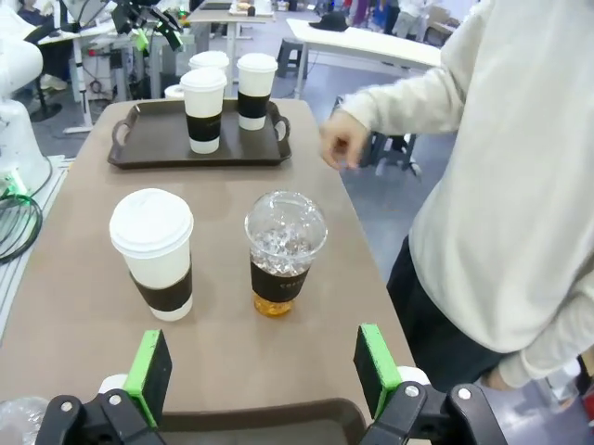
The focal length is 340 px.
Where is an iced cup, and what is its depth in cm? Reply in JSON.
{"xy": [285, 224], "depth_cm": 33.5}
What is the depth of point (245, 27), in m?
4.785
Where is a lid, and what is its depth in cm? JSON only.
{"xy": [151, 222], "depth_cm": 31.6}
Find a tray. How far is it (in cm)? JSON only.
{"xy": [155, 141], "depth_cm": 70.2}
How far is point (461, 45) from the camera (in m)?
0.470
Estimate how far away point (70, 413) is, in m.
0.065
